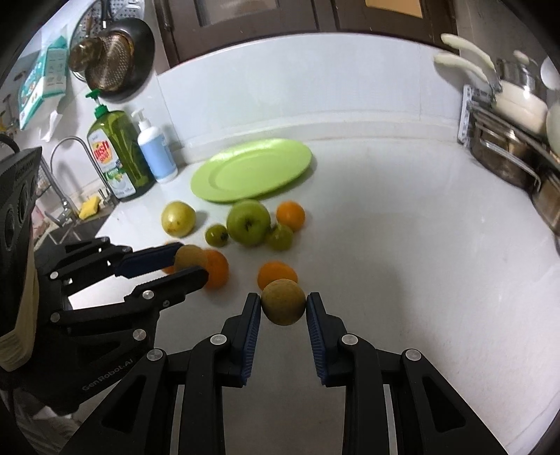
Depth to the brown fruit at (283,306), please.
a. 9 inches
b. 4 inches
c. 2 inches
b. 4 inches
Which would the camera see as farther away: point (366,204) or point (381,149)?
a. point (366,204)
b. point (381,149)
b. point (381,149)
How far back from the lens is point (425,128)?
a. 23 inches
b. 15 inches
b. 15 inches
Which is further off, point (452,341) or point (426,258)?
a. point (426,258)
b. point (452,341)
a. point (426,258)
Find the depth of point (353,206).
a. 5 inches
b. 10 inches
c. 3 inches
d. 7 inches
b. 10 inches
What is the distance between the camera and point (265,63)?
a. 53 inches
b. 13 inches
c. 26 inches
b. 13 inches
